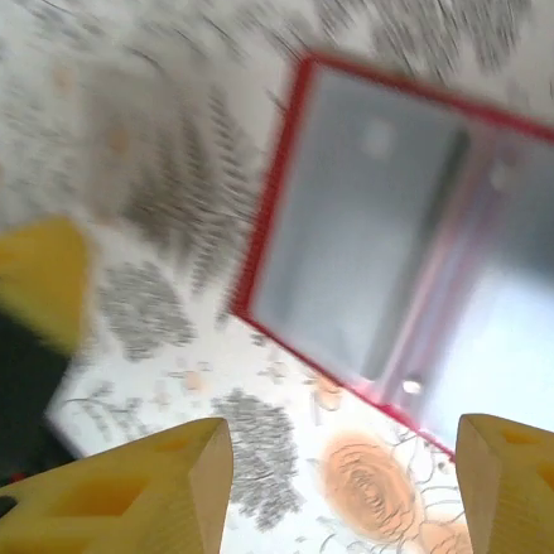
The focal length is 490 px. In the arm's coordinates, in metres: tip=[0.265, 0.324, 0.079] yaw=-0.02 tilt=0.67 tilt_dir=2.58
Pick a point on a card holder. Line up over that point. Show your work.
Card holder: pixel (486, 264)
Spot straight below the gripper: (471, 343)
Error right in the picture ≈ 0.003 m
Error up in the picture ≈ 0.025 m
Picture right, in the arm's axes = (cos(yaw), sin(yaw)) = (cos(-0.02), sin(-0.02)) = (1.000, -0.020)
Picture up, in the arm's axes = (-sin(yaw), cos(yaw)) = (0.020, 1.000)
Move = error right · picture right + error up · picture up = 0.003 · (1.000, -0.020) + 0.025 · (0.020, 1.000) = (0.004, 0.025) m
Goal = tip + move = (0.265, 0.324) + (0.004, 0.025) = (0.269, 0.349) m
Length of the move = √(0.004² + 0.025²) = 0.025 m
Already lined up (within 0.02 m)? 0.025 ≥ 0.02, so no
